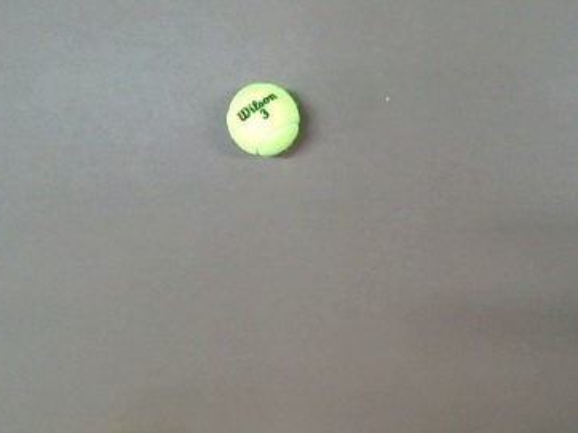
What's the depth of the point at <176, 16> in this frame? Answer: Around 64 centimetres
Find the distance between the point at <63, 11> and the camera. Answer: Around 65 centimetres
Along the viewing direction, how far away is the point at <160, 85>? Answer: Around 65 centimetres
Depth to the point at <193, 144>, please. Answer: Around 65 centimetres
